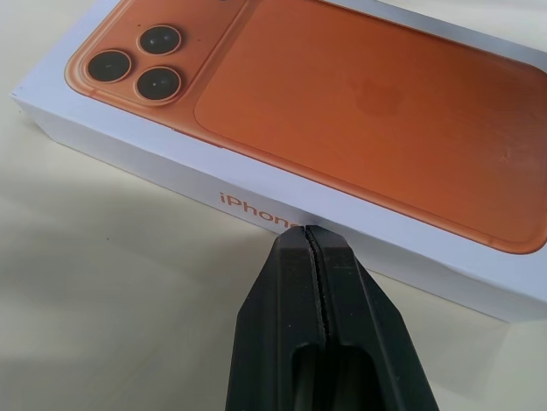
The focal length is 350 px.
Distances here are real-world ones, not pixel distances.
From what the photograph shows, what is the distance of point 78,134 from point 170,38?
0.042 m

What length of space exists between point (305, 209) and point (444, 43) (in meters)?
0.079

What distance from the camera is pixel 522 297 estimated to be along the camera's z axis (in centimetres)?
8.5

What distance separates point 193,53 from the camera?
109 millimetres

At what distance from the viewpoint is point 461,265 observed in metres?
0.086

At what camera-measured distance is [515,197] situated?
9.3cm

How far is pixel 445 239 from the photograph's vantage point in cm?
8.8

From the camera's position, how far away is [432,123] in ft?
0.335

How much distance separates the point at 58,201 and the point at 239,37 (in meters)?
0.081

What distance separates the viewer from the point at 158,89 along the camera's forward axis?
0.339 ft

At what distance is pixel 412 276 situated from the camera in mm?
100

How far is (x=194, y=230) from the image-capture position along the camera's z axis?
0.112 m

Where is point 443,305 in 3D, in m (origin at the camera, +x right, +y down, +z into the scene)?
(0.053, 0.031, 0.107)

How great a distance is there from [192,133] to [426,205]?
0.220 feet

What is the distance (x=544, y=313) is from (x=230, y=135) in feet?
0.314

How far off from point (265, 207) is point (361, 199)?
2.6 centimetres

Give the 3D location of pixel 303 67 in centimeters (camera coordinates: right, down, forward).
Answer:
(0.9, -4.3, 10.8)

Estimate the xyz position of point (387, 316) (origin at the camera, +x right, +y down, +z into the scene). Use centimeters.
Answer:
(2.1, 2.0, 6.2)
